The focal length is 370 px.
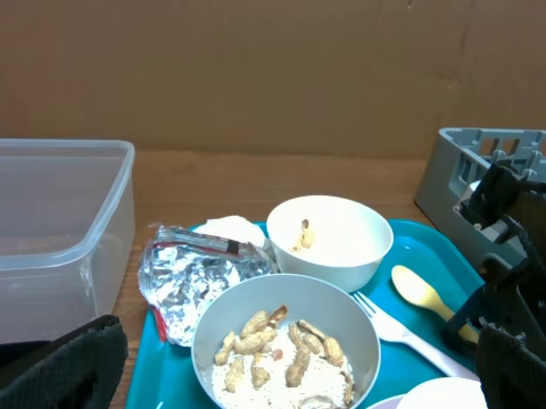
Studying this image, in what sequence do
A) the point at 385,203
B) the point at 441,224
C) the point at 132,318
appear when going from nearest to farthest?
the point at 132,318 → the point at 441,224 → the point at 385,203

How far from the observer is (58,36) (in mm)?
534

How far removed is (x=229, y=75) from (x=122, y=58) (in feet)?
0.501

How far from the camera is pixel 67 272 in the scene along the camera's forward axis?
0.229 m

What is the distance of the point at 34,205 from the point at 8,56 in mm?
296

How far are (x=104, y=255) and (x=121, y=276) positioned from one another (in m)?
0.075

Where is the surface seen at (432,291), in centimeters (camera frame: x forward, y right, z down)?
(32.8, 14.7, 8.0)

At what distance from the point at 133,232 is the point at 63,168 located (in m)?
0.089

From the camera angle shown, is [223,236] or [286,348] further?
[223,236]

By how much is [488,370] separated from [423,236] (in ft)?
1.137

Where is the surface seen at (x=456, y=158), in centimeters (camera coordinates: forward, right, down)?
(41.6, 21.5, -5.4)

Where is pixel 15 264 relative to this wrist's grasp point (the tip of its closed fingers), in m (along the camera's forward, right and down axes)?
(0.124, -0.152, 0.000)

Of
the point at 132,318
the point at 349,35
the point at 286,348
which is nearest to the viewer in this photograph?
the point at 286,348

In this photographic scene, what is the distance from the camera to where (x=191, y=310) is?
28.8 centimetres

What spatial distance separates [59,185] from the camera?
14.88 inches

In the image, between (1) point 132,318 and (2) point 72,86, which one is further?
(2) point 72,86

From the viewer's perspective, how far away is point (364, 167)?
1.962 ft

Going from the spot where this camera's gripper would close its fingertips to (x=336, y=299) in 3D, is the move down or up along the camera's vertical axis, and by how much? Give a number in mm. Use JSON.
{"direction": "down", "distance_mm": 37}

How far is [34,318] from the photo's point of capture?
246mm

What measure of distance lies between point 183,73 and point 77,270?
15.83 inches

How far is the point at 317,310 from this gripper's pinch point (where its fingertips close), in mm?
196

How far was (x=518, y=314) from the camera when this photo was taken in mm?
212

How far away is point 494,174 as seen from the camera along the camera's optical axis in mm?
242

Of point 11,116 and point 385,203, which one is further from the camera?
point 11,116

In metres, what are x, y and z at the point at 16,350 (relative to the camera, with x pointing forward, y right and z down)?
(0.237, -0.156, 0.090)

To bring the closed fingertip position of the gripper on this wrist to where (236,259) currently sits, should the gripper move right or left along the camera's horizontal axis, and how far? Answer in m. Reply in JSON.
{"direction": "left", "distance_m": 0.035}

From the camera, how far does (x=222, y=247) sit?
0.296 meters
